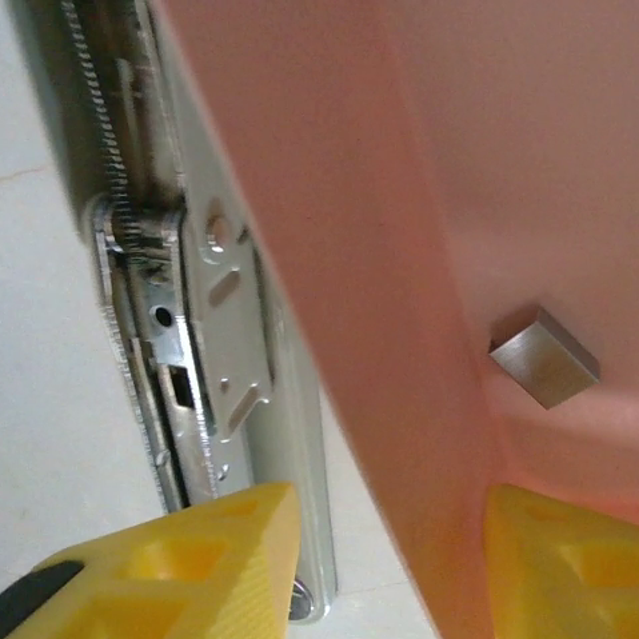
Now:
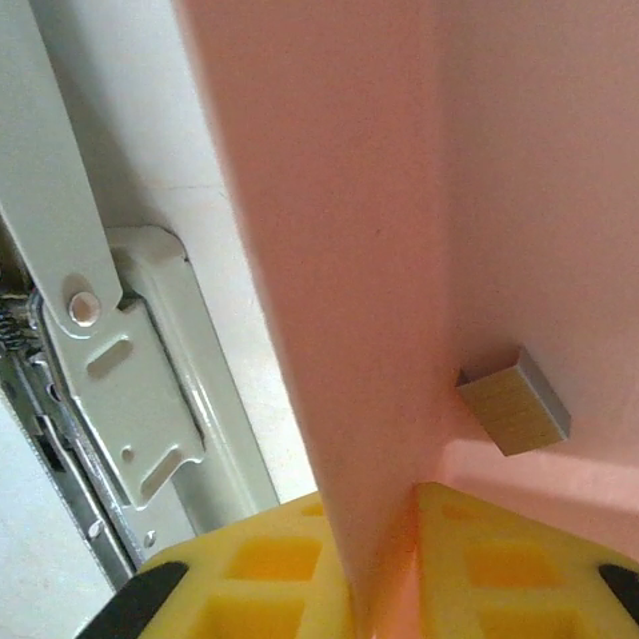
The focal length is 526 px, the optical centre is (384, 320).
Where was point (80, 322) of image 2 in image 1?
[215, 246]
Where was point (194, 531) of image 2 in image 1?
[247, 473]
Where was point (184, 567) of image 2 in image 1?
on the gripper
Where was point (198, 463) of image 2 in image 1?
[266, 403]
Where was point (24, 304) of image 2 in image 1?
[159, 221]
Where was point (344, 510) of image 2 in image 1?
on the gripper
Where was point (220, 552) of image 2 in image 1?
on the gripper
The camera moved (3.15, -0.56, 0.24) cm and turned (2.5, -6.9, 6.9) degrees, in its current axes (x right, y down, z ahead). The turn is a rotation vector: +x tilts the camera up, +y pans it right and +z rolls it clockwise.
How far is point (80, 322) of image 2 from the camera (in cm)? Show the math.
Match in image 1: (215, 246)
Lens distortion: small
Corrected for the turn = (215, 246) rotated by (-2.5, 6.9, -6.9) degrees = (277, 288)
Disparity in x = 277 − 80 = 197 px
Pixels from centre = 277 − 384 = -107 px
Depth = (focal length × move right − pixels from centre × move ahead) / disparity = (526 × 3.15 − (-107) × 0.24) / 197 = (1656.9 − (-25.68)) / 197 = 1682.58 / 197 = 8.5 cm
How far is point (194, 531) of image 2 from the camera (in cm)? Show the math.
Match in image 1: (247, 473)
Lens distortion: small
Corrected for the turn = (247, 473) rotated by (-2.5, 6.9, -6.9) degrees = (332, 506)
Disparity in x = 332 − 194 = 138 px
Pixels from centre = 332 − 384 = -52 px
Depth = (focal length × move right − pixels from centre × move ahead) / disparity = (526 × 3.15 − (-52) × 0.24) / 138 = (1656.9 − (-12.48)) / 138 = 1669.38 / 138 = 12.1 cm
